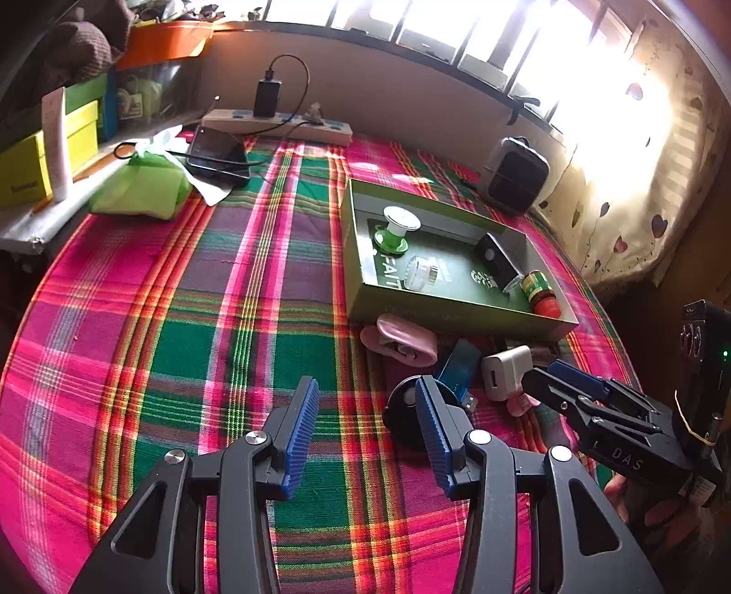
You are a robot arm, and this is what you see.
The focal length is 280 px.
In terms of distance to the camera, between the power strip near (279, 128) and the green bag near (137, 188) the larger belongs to the power strip.
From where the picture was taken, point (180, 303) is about 159 mm away.
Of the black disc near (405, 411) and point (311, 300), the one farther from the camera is point (311, 300).
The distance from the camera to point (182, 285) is 167 mm.
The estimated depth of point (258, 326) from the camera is 169 mm.
